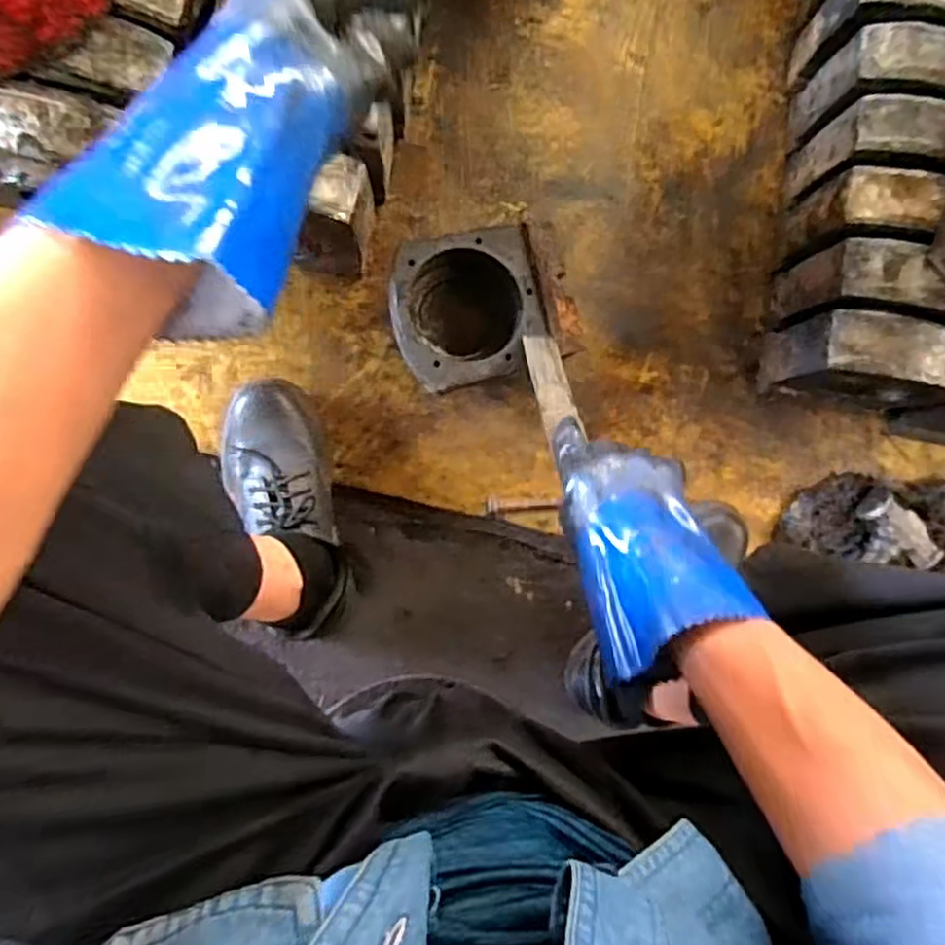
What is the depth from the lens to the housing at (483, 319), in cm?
74.2
